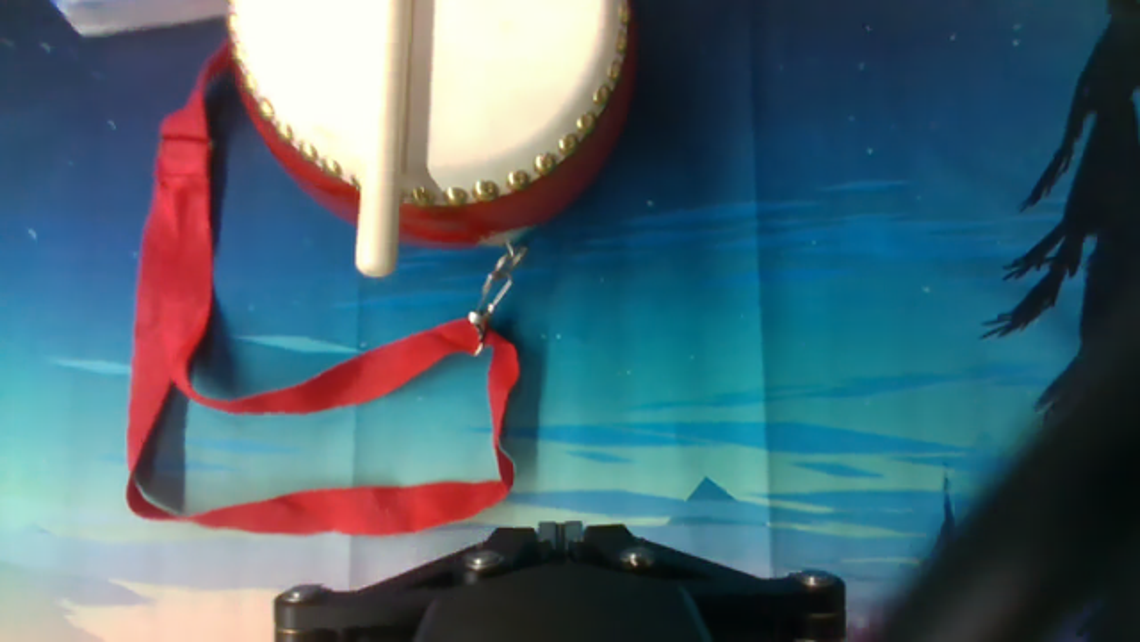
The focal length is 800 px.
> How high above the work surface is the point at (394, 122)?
Its height is 11.7 cm.
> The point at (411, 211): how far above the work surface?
Its height is 9.5 cm.
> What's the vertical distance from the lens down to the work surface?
The camera is at 42.9 cm.
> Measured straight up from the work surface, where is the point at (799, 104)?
Its height is 0.0 cm.
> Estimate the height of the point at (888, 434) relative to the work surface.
Its height is 0.0 cm.
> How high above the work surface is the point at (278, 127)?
Its height is 10.4 cm.
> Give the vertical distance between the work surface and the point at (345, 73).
Its height is 11.3 cm.
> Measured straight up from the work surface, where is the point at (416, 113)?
It's 11.2 cm up.
